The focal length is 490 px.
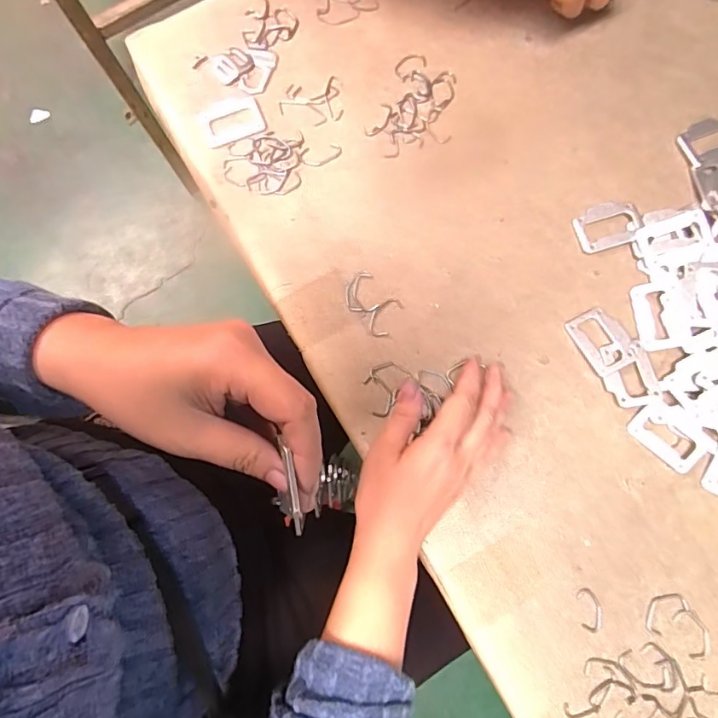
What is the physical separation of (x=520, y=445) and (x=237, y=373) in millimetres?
250

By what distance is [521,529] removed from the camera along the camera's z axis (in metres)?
0.363

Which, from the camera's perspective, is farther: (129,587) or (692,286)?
(692,286)

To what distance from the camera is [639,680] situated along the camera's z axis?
1.129ft

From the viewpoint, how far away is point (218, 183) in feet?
1.344

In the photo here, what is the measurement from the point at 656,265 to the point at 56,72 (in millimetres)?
1595

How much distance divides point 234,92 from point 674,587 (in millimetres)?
525

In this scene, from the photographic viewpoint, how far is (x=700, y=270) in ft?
1.248

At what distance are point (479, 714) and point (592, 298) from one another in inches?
40.37

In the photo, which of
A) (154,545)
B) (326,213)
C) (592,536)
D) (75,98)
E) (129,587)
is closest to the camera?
(129,587)

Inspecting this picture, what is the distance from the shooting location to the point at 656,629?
13.78 inches

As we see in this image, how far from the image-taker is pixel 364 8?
44.4 centimetres

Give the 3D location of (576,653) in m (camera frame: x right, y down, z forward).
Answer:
(0.156, 0.211, 0.349)

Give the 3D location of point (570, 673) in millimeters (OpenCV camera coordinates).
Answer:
(150, 223, 346)

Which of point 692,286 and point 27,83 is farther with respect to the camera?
point 27,83

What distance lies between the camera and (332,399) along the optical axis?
0.385 m

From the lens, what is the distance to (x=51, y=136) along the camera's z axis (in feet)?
4.258

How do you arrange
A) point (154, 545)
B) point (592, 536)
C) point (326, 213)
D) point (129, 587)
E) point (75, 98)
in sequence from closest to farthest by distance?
point (129, 587), point (154, 545), point (592, 536), point (326, 213), point (75, 98)

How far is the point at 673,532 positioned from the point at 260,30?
537 millimetres

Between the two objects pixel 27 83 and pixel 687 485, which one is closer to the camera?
pixel 687 485

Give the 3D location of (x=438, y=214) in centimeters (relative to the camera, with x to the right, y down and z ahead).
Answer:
(6.7, -12.1, 40.8)

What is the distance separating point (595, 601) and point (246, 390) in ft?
1.017

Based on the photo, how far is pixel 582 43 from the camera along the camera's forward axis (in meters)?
0.437
